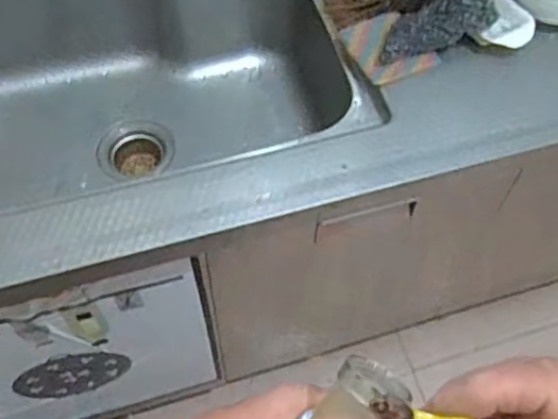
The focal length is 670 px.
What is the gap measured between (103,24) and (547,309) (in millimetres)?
1057

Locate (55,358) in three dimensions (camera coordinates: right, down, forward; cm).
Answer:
(-29.8, 19.7, 93.2)

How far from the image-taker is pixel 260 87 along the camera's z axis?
3.489 feet

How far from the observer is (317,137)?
791 millimetres

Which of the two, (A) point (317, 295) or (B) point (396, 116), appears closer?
(B) point (396, 116)

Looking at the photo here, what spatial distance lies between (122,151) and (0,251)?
383 millimetres

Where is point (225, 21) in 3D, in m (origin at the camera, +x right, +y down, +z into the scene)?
(-0.083, -0.296, 1.037)

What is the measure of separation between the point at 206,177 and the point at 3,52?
48.6 centimetres

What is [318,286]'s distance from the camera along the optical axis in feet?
3.370

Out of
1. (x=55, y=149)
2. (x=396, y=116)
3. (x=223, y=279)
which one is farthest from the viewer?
(x=55, y=149)

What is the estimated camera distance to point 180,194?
723mm

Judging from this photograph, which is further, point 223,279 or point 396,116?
point 223,279

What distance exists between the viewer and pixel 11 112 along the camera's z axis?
1.033 metres

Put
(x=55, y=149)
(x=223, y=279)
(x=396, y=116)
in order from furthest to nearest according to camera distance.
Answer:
(x=55, y=149) > (x=223, y=279) > (x=396, y=116)

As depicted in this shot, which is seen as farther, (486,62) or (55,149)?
(55,149)

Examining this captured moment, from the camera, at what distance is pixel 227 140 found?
3.392 ft

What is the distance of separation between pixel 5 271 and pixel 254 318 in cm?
42.7

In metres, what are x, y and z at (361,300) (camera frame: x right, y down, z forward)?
(0.138, 0.148, 1.116)

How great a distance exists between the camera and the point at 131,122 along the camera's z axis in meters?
1.026

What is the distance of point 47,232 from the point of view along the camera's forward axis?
698mm

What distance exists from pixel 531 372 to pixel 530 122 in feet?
1.973

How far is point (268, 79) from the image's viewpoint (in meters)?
1.066

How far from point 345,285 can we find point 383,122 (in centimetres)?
34.7
